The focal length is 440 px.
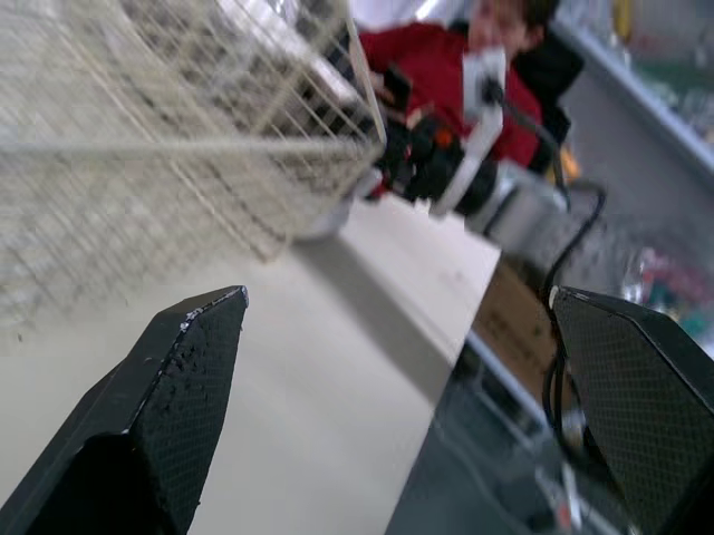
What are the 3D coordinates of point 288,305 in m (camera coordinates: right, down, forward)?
(-0.044, 0.022, 0.257)

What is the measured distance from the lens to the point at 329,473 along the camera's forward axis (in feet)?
0.653

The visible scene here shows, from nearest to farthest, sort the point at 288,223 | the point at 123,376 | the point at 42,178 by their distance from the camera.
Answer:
the point at 123,376 < the point at 42,178 < the point at 288,223

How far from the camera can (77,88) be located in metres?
0.251

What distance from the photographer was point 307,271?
11.50 inches

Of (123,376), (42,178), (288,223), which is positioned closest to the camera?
(123,376)

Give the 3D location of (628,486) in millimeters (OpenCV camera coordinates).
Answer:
(45, 37, 75)

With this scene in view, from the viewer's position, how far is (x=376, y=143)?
0.232 meters

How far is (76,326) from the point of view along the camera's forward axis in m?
0.161

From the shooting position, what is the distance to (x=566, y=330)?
9.9 centimetres

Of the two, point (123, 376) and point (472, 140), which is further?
point (472, 140)

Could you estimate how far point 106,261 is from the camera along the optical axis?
0.184 metres

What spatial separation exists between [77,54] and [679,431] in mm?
344

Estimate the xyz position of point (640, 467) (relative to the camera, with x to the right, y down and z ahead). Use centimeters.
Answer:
(4.5, 3.3, 7.2)

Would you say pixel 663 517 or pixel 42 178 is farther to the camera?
pixel 42 178

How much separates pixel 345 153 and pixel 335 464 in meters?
0.149

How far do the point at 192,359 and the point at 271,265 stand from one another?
7.86 inches

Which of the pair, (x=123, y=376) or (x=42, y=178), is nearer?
(x=123, y=376)

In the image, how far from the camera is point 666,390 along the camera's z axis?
0.066m

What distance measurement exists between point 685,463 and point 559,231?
27.1 centimetres

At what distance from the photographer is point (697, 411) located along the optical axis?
0.061 m

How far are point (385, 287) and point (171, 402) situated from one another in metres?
0.289

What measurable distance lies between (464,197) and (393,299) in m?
0.097
